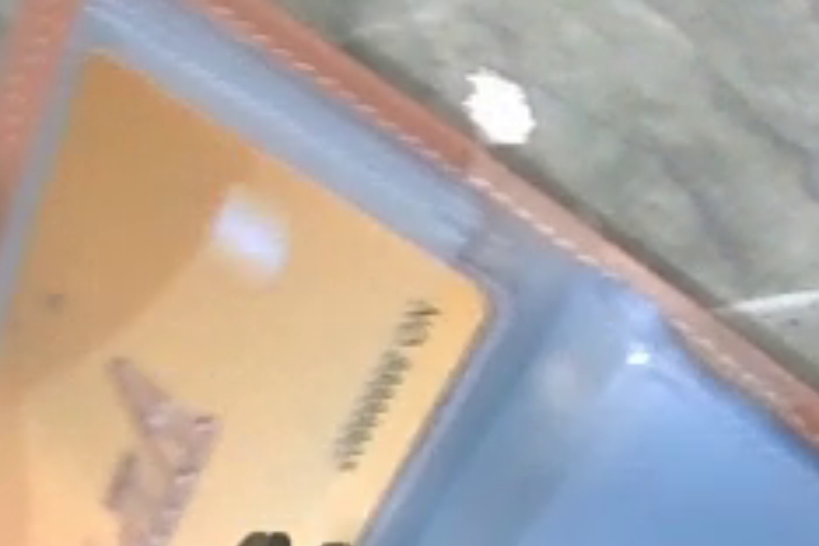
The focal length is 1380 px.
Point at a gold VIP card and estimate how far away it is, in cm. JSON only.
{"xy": [225, 355], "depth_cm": 16.2}
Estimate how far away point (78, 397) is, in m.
0.176
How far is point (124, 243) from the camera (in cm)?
16.3
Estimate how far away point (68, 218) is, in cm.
16.6
